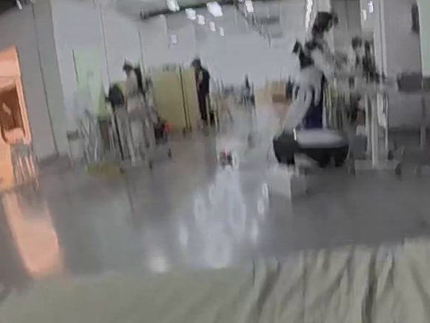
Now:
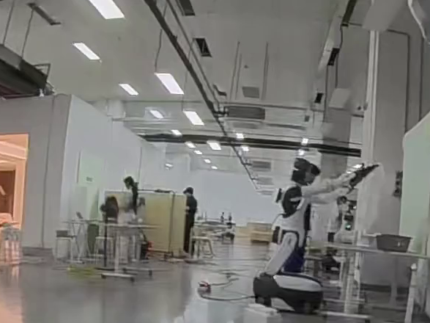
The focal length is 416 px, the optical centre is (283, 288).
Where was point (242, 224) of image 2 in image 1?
[260, 84]
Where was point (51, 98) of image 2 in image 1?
[30, 7]
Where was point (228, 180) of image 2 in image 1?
[238, 41]
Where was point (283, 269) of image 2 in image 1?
[302, 125]
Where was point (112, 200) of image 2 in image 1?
[116, 90]
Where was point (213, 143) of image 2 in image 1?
[214, 7]
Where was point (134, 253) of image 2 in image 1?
[149, 137]
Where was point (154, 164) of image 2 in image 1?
[156, 42]
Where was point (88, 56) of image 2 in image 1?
out of view
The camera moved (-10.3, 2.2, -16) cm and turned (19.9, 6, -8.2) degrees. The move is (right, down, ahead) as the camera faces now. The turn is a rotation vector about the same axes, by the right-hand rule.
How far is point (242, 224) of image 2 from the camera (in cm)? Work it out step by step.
In image 1: (260, 84)
Lens distortion: too large to triangulate
Depth by eye ~ 730.1 cm
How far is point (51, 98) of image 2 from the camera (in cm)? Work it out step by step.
In image 1: (30, 7)
Lens distortion: too large to triangulate
Depth by eye ~ 621.2 cm
